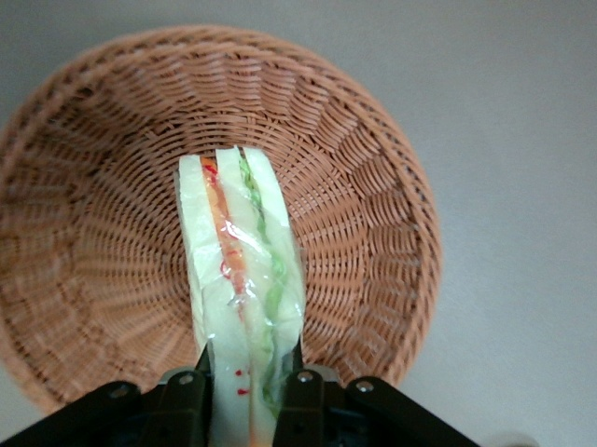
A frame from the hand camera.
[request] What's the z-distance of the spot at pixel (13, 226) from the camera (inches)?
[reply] The camera is 8.9 in from the spot at pixel (13, 226).
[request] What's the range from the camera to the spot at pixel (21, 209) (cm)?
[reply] That's 22.6 cm.
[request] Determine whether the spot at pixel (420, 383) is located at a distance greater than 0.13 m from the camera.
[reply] yes
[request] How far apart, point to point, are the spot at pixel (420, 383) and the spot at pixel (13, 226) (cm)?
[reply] About 32.3 cm apart.
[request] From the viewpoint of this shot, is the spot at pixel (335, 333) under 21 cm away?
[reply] no
